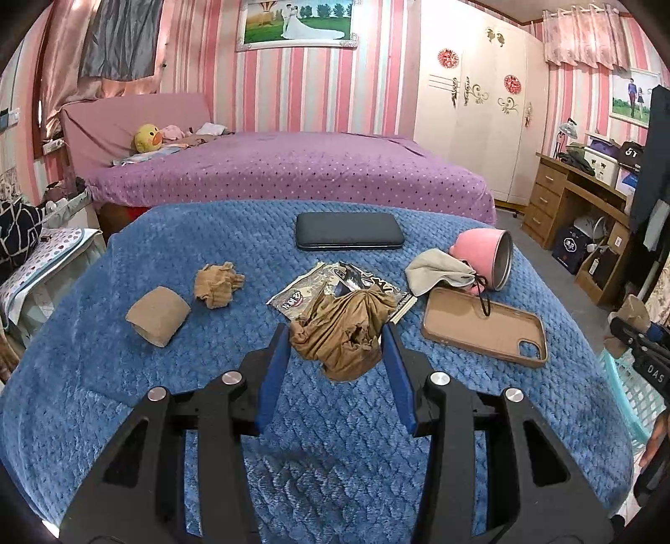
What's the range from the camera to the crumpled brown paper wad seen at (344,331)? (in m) 0.116 metres.
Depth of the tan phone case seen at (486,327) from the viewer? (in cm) Looks like 23.4 centimetres.
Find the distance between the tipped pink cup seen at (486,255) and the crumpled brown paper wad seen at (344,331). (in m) ~0.231 metres
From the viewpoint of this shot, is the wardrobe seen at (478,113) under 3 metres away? Yep.
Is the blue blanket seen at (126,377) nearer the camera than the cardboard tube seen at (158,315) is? Yep.
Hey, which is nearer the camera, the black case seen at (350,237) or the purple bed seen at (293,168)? It looks like the black case is nearer.
